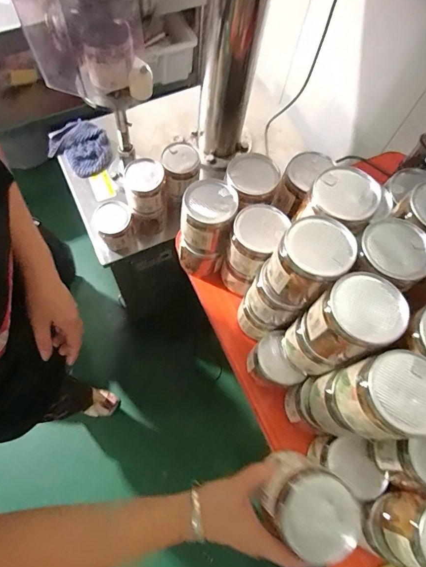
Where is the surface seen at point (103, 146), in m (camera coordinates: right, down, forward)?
(-0.284, -0.348, 0.914)

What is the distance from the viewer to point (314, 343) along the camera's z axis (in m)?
0.465

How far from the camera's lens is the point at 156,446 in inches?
47.84

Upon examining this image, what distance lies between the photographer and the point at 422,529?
0.410 meters

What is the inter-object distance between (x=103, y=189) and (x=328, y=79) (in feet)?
2.034

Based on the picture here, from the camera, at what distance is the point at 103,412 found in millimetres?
1197

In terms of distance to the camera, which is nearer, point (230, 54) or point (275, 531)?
point (275, 531)

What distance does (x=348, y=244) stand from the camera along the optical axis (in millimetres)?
437

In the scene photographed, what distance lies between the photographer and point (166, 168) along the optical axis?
73.0 centimetres

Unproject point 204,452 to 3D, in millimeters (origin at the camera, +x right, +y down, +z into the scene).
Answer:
(-35, 585, 1229)

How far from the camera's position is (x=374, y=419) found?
37.3 cm

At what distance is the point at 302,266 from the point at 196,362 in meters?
1.011

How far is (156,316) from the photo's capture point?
1407 millimetres

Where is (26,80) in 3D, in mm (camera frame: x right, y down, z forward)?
(-699, -753, 1310)

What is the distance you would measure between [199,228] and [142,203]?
0.260 metres

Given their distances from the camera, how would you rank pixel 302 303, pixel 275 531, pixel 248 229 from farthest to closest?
pixel 248 229 → pixel 302 303 → pixel 275 531

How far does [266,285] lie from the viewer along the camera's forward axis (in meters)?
0.495

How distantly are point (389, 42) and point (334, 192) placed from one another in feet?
1.833

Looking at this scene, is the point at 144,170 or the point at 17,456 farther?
the point at 17,456

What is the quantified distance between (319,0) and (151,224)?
1.997 feet

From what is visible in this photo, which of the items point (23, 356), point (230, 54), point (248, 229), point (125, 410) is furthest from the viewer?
point (125, 410)

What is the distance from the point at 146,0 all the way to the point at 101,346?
3.510ft

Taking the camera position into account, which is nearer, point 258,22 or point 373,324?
point 373,324
